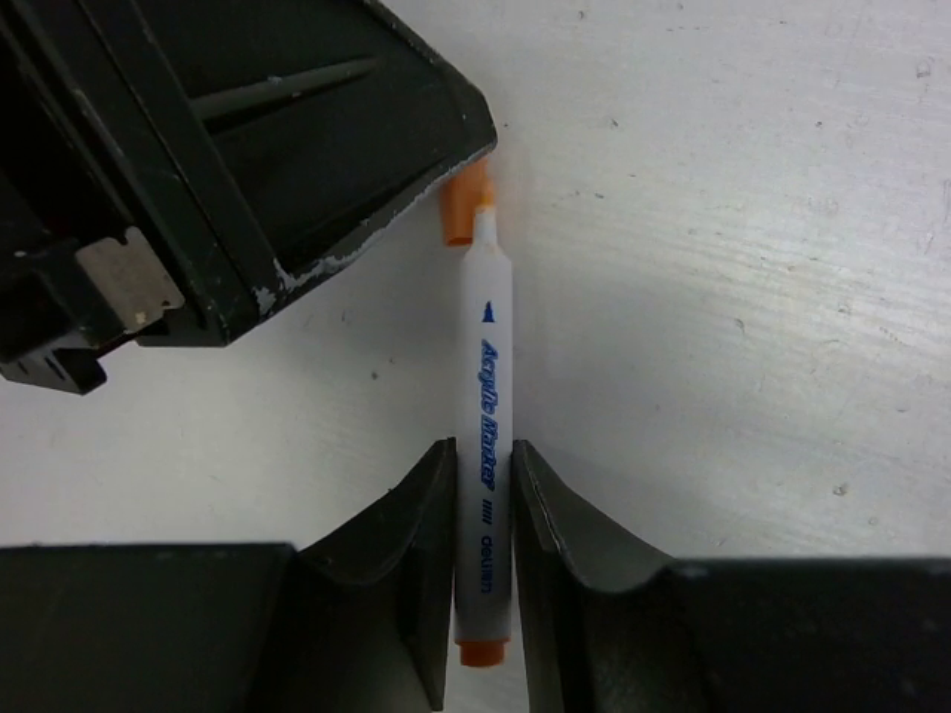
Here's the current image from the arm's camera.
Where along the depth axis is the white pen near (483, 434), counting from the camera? Roughly 137 mm
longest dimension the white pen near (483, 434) Roughly 114 mm
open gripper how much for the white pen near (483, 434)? Roughly 13 mm
